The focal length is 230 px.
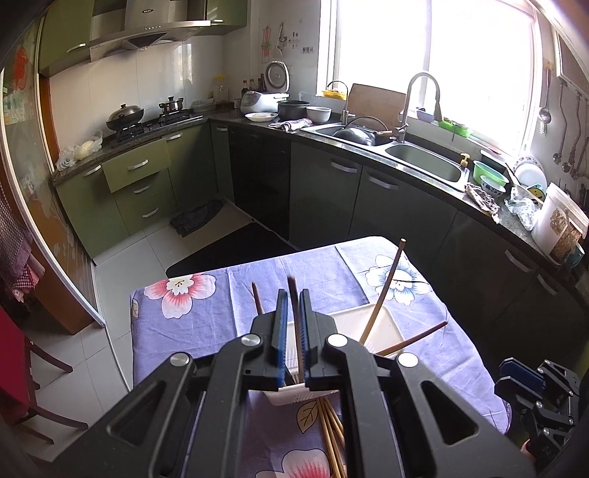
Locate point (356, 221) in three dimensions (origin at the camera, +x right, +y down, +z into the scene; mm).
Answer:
(284, -88, 975)

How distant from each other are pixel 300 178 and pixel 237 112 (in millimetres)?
930

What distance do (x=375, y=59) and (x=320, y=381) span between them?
166.7cm

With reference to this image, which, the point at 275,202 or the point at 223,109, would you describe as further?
the point at 223,109

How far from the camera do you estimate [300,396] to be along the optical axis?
0.21 metres

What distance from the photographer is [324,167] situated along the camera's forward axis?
0.96 m

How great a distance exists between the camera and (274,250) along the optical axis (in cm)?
150.1

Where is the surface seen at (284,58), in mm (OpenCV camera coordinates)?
(-59, -1432, 1340)

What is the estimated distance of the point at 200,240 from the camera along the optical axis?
157.8 cm

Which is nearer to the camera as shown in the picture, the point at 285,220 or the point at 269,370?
the point at 269,370

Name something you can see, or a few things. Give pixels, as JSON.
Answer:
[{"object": "window", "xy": [434, 70]}]

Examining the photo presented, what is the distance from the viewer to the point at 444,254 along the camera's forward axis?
70.8 cm

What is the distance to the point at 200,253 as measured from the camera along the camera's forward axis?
4.848 ft

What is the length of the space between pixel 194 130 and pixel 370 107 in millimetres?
1223

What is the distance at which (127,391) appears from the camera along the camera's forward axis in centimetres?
71.3

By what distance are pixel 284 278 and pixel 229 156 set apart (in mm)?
1326

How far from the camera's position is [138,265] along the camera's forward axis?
1.36 m

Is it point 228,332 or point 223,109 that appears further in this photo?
point 223,109
